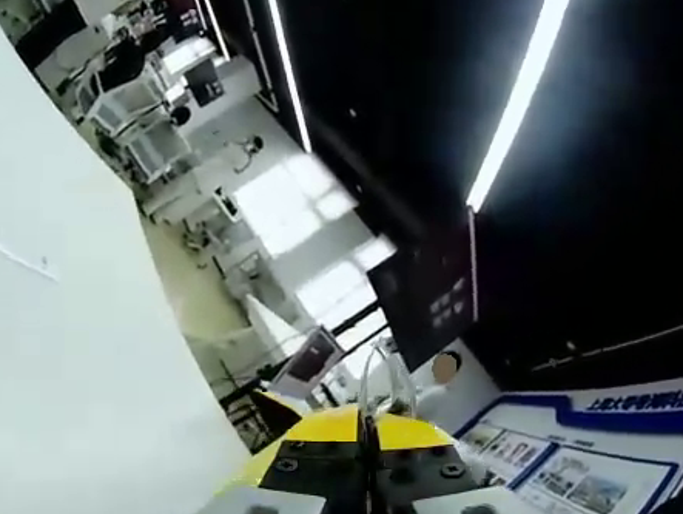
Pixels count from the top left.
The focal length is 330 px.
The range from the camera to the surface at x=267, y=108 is 6.1 metres.
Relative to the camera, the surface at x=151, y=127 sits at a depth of 2.4 metres.
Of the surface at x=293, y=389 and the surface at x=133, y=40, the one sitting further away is the surface at x=133, y=40.
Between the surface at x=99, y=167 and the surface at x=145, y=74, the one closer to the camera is the surface at x=99, y=167.
